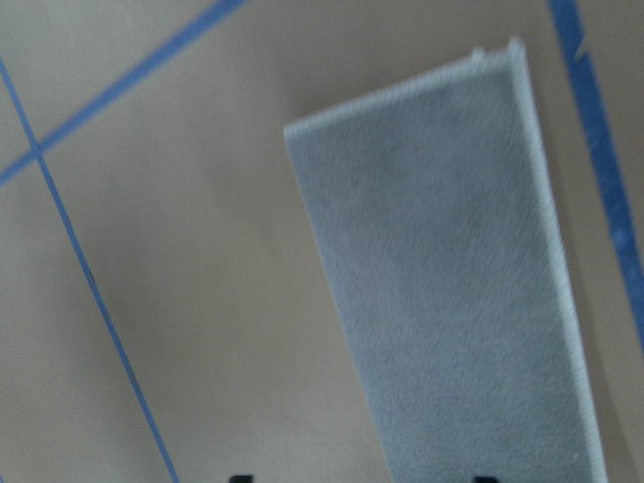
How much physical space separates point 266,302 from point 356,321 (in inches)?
2.70

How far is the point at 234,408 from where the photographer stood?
36.2 cm

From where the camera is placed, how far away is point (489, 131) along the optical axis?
22.0 centimetres

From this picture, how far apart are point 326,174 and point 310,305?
0.284 ft

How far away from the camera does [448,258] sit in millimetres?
245

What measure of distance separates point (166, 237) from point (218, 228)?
5.3cm

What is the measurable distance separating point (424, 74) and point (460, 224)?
0.08 metres

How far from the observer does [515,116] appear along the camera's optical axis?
213 millimetres

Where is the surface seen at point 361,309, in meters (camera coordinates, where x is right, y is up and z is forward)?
(0.025, -0.041, 0.280)

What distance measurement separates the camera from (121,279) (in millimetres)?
387

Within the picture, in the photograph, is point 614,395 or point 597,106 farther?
point 614,395

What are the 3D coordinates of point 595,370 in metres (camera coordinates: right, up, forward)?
(0.133, -0.063, 0.226)

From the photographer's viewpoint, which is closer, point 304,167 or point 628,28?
point 628,28

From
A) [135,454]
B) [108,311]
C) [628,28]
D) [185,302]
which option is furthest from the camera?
[135,454]

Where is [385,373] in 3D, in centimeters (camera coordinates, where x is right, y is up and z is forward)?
(4.0, -8.1, 28.3)

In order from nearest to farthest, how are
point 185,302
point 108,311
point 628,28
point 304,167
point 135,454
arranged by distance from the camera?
point 628,28 → point 304,167 → point 185,302 → point 108,311 → point 135,454

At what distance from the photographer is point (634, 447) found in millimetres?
227

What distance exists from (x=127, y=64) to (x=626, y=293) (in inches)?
12.95

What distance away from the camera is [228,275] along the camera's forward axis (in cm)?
32.8

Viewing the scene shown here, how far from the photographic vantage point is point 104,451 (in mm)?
471

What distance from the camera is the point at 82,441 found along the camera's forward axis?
48.6 cm

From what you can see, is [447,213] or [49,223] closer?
[447,213]

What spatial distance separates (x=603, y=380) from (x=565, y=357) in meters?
0.02
